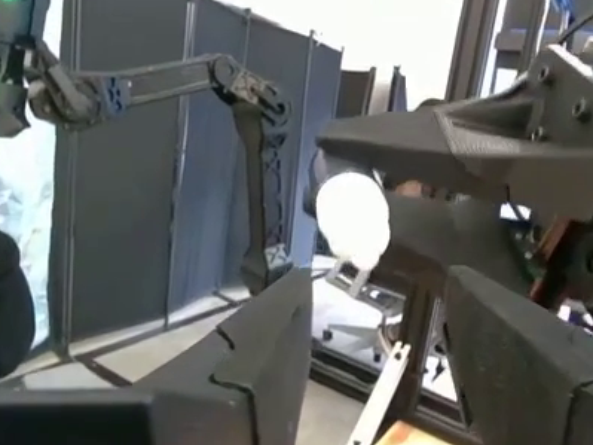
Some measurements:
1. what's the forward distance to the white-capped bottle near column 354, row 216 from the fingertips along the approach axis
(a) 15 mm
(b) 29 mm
a
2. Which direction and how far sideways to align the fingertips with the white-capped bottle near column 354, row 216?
left: 8 mm
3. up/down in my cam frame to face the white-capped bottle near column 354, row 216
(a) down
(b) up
b
